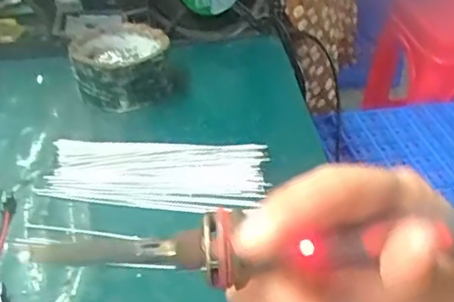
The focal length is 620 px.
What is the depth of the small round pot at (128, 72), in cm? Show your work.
Opposite edges: (71, 68), (174, 68)
Physical size ~ 8.9 cm
Apparent size = 174 - 71 = 103 px
Distance = focal length * physical size / apparent size = 620 * 8.9 / 103 = 53.6 cm
